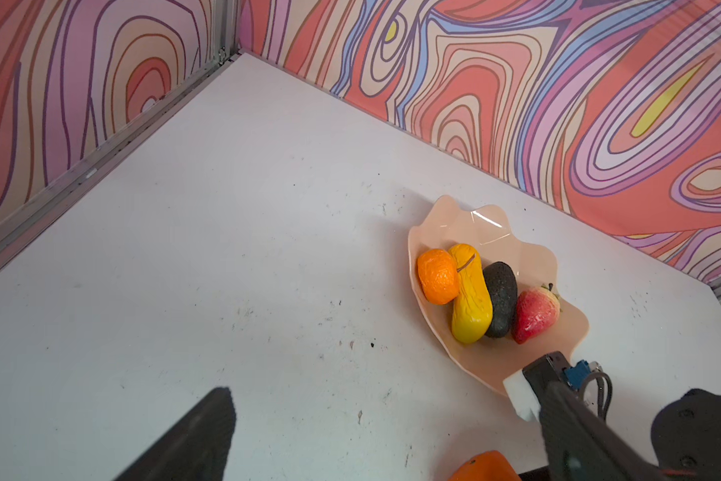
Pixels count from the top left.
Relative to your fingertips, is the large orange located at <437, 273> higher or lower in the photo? higher
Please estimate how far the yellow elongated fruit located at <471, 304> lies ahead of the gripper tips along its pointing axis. ~237mm
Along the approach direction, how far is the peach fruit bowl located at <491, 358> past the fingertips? ~220mm
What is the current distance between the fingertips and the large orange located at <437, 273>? ~286mm
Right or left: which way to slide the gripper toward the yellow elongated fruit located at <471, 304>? right
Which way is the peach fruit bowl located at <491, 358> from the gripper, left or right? right
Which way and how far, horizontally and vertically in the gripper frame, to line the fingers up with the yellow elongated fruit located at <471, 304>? 105mm right, then 166mm down
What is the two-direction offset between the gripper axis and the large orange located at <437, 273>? 66mm right, then 131mm down
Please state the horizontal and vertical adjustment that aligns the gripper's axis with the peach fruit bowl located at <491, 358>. 132mm right, then 226mm down
